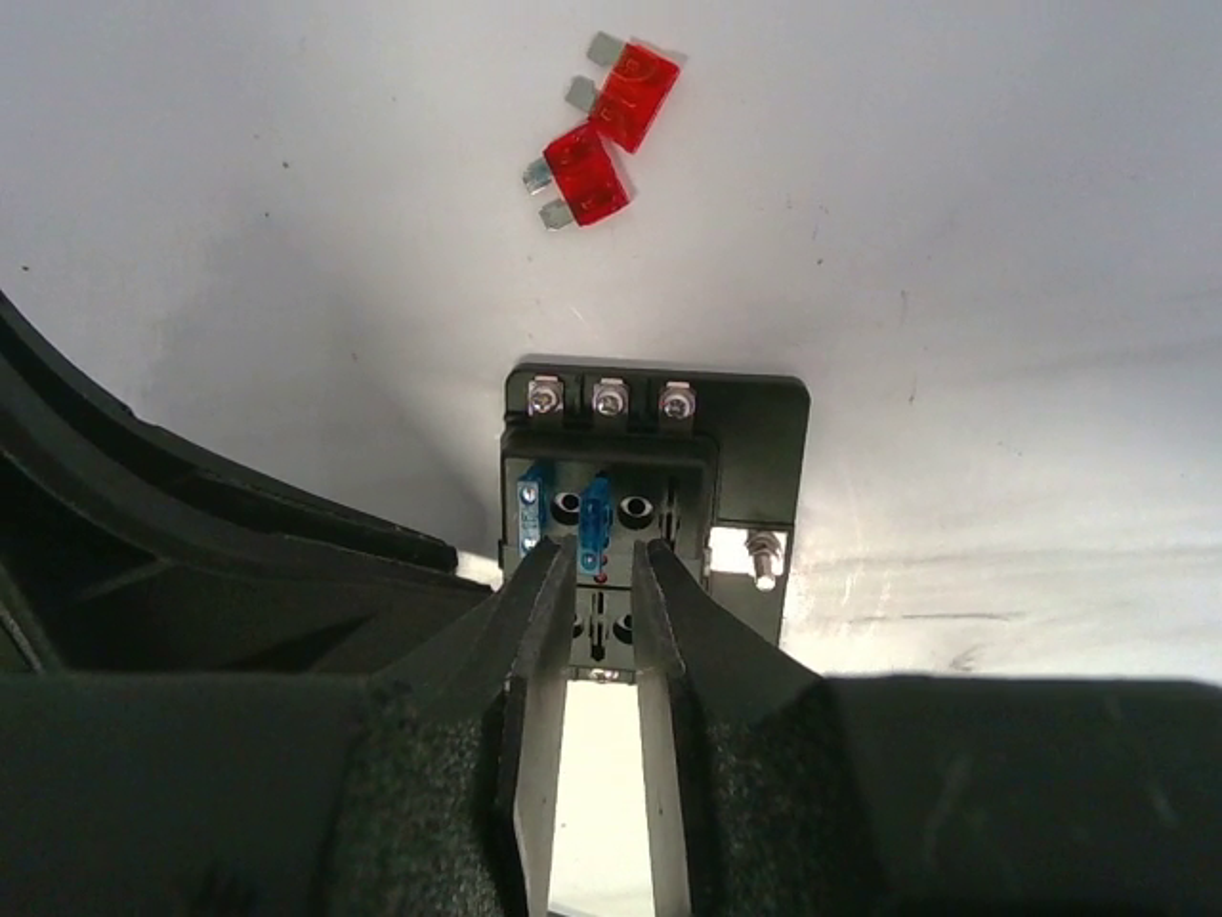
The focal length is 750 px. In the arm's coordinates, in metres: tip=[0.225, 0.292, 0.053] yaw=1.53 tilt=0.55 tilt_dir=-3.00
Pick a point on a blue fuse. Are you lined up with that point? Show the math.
Blue fuse: at (596, 497)
Where the gripper would land: (599, 520)
Gap right in the picture: about 0.000 m
Gap up in the picture: about 0.005 m
Picture right, in the arm's axes = (cos(yaw), sin(yaw)) = (cos(1.53), sin(1.53)) = (0.041, 0.999)
Picture up, in the arm's axes = (-sin(yaw), cos(yaw)) = (-0.999, 0.041)
Move = gap right * picture right + gap up * picture up = 0.000 * (0.041, 0.999) + 0.005 * (-0.999, 0.041) = (-0.005, 0.000) m
Target = tip + move = (0.225, 0.292) + (-0.005, 0.000) = (0.220, 0.292) m
Length of the move = sqrt((-0.005)^2 + 0.000^2) = 0.005 m
Lined up (within 0.02 m)? 0.005 < 0.02, so yes
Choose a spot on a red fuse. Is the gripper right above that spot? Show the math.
Red fuse: at (575, 161)
Where the gripper would land: (599, 520)
Gap right in the picture: about -0.007 m
Gap up in the picture: about 0.074 m
Picture right, in the arm's axes = (cos(yaw), sin(yaw)) = (cos(1.53), sin(1.53)) = (0.041, 0.999)
Picture up, in the arm's axes = (-sin(yaw), cos(yaw)) = (-0.999, 0.041)
Move = gap right * picture right + gap up * picture up = -0.007 * (0.041, 0.999) + 0.074 * (-0.999, 0.041) = (-0.074, -0.004) m
Target = tip + move = (0.225, 0.292) + (-0.074, -0.004) = (0.151, 0.288) m
Length of the move = sqrt((-0.074)^2 + (-0.004)^2) = 0.074 m
Lined up (within 0.02 m)? 0.074 >= 0.02, so no
